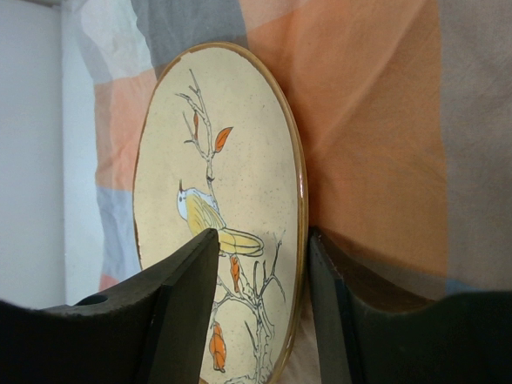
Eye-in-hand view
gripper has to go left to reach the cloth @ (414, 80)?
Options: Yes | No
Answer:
No
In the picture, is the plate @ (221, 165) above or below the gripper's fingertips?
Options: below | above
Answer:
above
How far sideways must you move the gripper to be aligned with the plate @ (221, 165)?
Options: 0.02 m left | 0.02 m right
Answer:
0.02 m left
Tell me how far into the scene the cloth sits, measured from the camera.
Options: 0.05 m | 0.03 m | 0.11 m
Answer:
0.11 m
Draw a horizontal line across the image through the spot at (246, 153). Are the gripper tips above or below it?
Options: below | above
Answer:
below
